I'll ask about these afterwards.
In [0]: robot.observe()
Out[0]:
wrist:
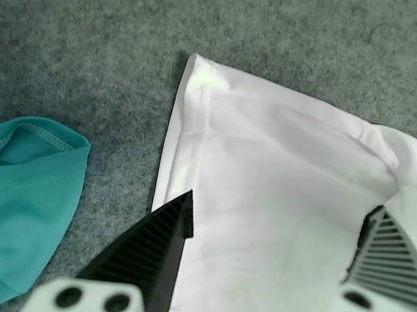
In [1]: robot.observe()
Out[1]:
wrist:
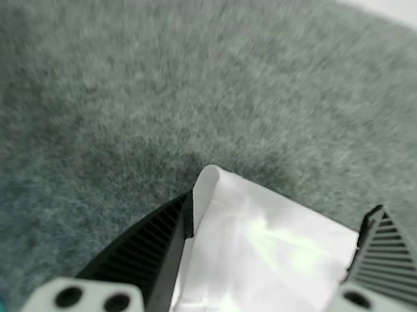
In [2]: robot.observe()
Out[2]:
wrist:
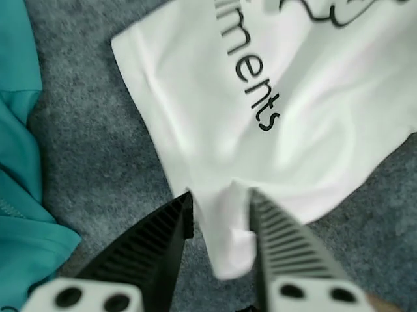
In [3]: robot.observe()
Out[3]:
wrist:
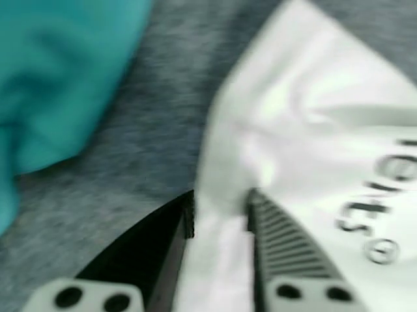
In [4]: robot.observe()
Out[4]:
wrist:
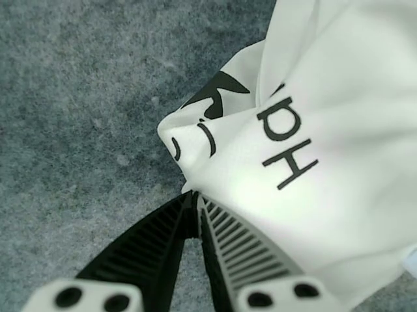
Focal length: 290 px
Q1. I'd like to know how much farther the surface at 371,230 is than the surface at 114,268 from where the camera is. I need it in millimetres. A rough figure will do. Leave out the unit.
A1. 35

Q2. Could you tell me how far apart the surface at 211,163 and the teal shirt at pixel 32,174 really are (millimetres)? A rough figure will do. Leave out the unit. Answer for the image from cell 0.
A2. 115

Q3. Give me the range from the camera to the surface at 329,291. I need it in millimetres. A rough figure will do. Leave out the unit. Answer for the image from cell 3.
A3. 76

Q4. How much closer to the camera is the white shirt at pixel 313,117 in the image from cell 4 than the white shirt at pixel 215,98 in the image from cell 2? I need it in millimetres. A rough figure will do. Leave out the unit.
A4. 59

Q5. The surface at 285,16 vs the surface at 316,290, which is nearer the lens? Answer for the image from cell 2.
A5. surface at 316,290

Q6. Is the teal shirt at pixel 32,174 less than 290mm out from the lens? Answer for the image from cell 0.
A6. Yes

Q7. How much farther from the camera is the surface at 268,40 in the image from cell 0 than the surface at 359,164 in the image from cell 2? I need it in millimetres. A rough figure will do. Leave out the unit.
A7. 62

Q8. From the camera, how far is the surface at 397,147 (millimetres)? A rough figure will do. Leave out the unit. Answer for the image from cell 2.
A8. 172

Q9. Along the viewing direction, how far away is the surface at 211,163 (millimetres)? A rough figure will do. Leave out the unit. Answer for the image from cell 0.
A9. 210

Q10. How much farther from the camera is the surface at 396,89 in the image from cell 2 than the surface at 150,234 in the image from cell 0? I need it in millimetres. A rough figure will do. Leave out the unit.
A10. 64

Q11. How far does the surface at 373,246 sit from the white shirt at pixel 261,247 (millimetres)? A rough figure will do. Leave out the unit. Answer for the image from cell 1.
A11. 48

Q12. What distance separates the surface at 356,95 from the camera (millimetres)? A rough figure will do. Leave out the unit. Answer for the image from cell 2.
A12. 165

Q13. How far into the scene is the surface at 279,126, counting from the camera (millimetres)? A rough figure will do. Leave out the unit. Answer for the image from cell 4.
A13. 118

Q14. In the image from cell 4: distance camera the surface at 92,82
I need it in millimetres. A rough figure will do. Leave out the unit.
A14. 148

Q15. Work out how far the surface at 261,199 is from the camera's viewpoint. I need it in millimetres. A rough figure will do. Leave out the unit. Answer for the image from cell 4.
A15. 118

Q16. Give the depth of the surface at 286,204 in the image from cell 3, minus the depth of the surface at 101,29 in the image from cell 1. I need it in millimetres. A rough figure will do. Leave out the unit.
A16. -35

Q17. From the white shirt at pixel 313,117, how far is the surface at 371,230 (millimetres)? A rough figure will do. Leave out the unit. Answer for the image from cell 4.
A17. 51

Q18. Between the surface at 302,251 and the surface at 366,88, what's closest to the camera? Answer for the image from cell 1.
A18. surface at 302,251

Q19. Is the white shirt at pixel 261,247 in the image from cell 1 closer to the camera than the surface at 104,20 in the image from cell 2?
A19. Yes

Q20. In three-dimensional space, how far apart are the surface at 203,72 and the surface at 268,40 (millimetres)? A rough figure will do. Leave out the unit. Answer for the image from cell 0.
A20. 64

